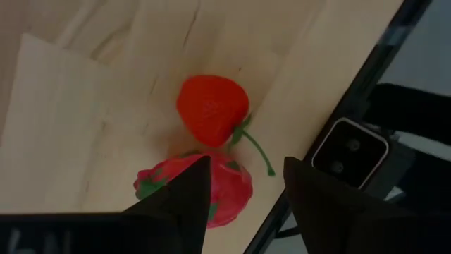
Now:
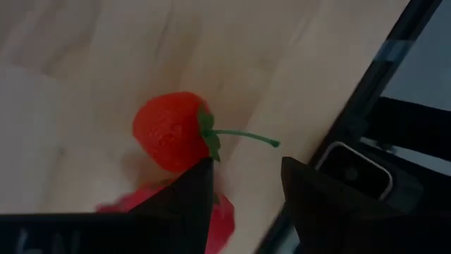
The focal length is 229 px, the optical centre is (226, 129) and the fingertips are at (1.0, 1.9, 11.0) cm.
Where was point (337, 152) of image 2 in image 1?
[342, 127]
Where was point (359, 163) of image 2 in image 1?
[361, 136]
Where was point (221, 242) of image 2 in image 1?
[240, 204]
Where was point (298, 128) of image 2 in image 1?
[307, 106]
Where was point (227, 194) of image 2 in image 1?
[245, 165]
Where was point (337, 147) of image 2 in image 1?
[341, 122]
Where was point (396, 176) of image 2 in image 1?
[392, 144]
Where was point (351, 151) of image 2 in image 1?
[353, 125]
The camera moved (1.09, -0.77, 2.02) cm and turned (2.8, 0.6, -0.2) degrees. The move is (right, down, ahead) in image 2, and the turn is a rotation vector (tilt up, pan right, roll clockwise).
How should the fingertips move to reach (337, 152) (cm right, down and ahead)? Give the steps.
In image 1: (342, 127)
Lens distortion: small, but the shift is too small to rely on once the turn is undone
Depth by eye ~ 13.9 cm
Right of the camera = (x - centre x) * depth / focal length = (337 - 226) * 13.9 / 229 = 6.7 cm
Down from the camera = (y - centre y) * depth / focal length = (152 - 129) * 13.9 / 229 = 1.4 cm
Offset = (right, down, depth) - fingertips = (6.7, 1.4, 13.9) - (1.0, 1.9, 11.0) = (5.7, -0.5, 2.9) cm
Is that point where the fingertips would close? no
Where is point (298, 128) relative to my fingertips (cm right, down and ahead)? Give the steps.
In image 1: (307, 106)
Lens distortion: small
Without the rotation = (307, 106) rotated by (-2.8, -0.6, 0.2) degrees = (304, 118)
Parallax in y = 118 - 128 = -10 px
Pixels from centre = 118 - 129 = -11 px
Depth = (focal length * move down - pixels from centre * move ahead) / parallax = (229 * (-0.77) - (-11) * 2.02) / (-10) = (-176.33 - (-22.22)) / (-10) = -154.11 / (-10) = 15.4 cm
Right of the camera = (x - centre x) * depth / focal length = (298 - 226) * 15.4 / 229 = 4.8 cm
Down from the camera = (y - centre y) * depth / focal length = (128 - 129) * 15.4 / 229 = -0.1 cm
Offset = (right, down, depth) - fingertips = (4.8, -0.1, 15.4) - (1.0, 1.9, 11.0) = (3.8, -2.0, 4.4) cm
Is that point where the fingertips would close? no
